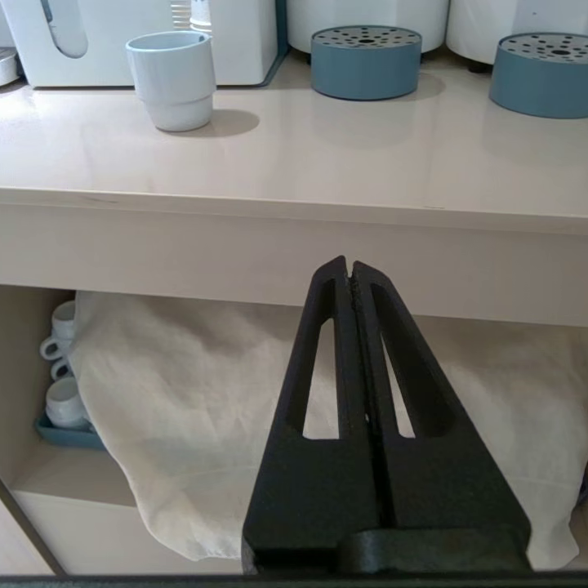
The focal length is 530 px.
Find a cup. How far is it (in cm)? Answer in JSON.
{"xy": [170, 55], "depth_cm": 46.7}
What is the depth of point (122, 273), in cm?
47.6
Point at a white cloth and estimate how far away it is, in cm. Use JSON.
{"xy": [177, 360], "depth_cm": 74.5}
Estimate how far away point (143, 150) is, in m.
0.48
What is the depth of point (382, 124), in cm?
51.8
